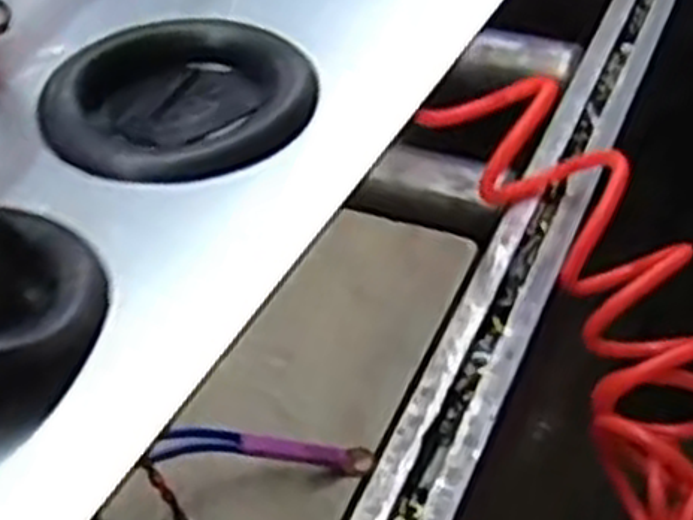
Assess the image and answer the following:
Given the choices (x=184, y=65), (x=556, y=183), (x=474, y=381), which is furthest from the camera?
(x=556, y=183)

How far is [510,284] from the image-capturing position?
0.575m

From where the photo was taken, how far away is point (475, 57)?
76.0cm

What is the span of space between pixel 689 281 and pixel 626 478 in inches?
24.51

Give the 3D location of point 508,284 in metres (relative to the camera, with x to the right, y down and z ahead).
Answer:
(0.082, 0.012, 0.575)

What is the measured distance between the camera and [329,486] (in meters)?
0.478

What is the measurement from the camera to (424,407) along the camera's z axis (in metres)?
0.513

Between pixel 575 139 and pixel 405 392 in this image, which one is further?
pixel 575 139

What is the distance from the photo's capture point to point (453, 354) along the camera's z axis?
0.534 meters

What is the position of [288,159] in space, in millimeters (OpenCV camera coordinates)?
(-8, -14, 163)

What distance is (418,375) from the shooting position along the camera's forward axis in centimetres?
52.9

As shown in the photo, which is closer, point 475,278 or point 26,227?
point 26,227

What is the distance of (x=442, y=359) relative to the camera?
0.533 m

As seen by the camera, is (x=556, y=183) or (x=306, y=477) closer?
(x=306, y=477)

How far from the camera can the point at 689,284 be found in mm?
1169

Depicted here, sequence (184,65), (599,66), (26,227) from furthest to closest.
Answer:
(599,66)
(184,65)
(26,227)

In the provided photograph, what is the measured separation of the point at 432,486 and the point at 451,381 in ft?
0.189

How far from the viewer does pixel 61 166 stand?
0.530 feet

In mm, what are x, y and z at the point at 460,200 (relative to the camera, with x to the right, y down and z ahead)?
(66, -34, 657)

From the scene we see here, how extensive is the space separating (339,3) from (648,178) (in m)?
1.048

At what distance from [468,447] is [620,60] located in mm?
334

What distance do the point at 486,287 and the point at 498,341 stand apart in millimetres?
36

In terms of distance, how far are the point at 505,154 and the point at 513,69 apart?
0.190 metres
